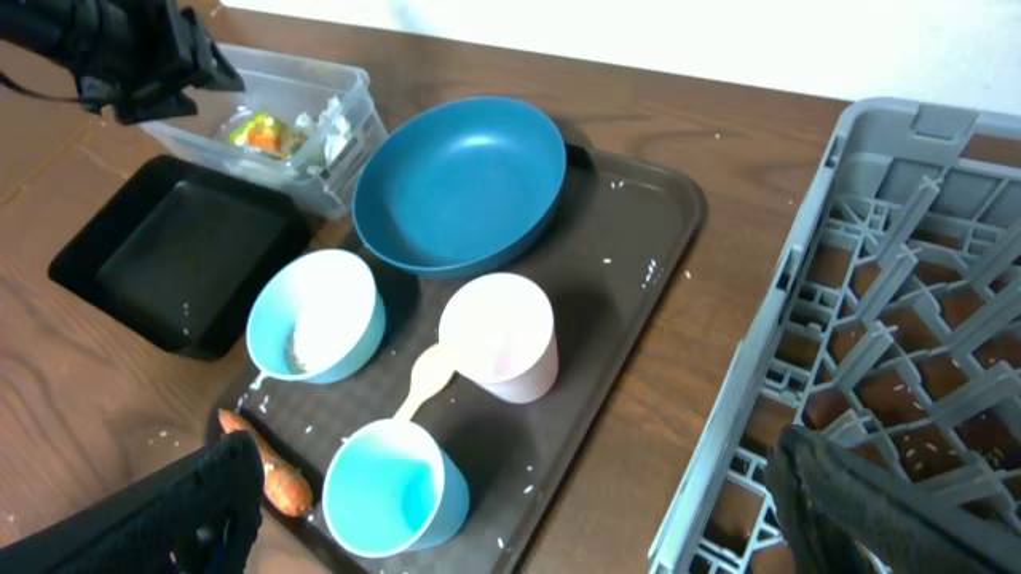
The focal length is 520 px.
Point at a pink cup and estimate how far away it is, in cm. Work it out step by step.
Location: (498, 337)
Opposite edges: (443, 345), (554, 333)
Apparent size = √((554 - 443)² + (345 - 333)²) = 112 px
Physical size ≈ 7.4 cm
Depth = focal length × physical size / apparent size = 520 × 7.4 / 112 = 34.4 cm
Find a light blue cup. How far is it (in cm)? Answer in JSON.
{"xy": [324, 284], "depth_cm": 47.7}
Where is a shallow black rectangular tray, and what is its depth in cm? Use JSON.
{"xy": [600, 262], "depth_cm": 43.9}
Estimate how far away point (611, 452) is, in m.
0.36
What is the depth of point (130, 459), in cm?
46.1
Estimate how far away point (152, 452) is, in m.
0.46
